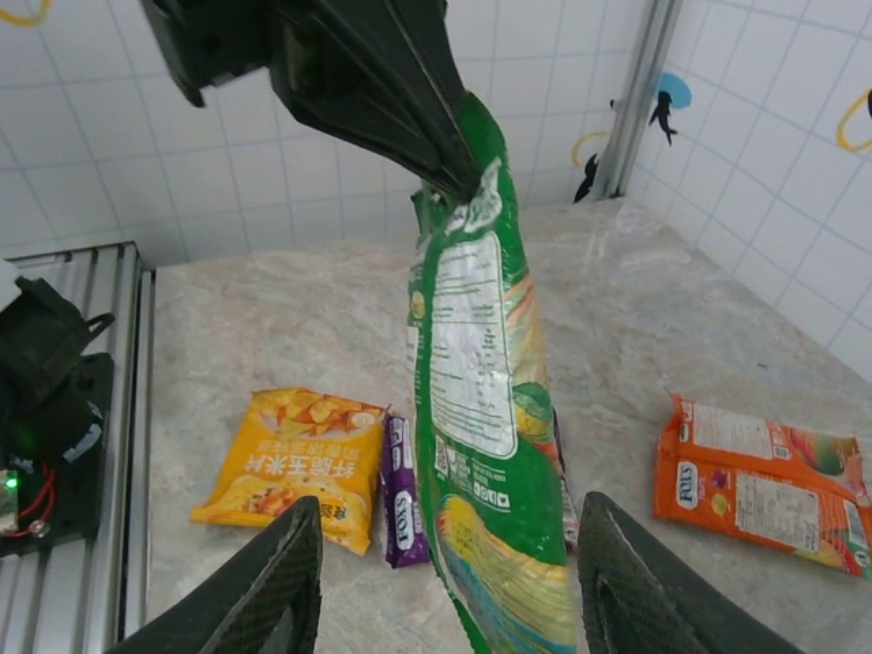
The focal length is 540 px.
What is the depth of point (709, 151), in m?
0.725
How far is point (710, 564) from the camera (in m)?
0.403
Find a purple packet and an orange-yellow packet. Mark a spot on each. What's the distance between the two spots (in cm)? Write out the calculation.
Purple packet: pixel (406, 548), depth ≈ 38.6 cm
Orange-yellow packet: pixel (782, 487), depth ≈ 42.6 cm
Difference across the image ≈ 30.3 cm
Depth difference = 42.6 − 38.6 = 4.0 cm
Straight-line distance = √(difference across the image² + depth difference²) = √(30.3² + 4.0²) = 30.6 cm
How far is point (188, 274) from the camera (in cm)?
64.4
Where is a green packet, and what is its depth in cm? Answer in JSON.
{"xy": [485, 448], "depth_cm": 14.2}
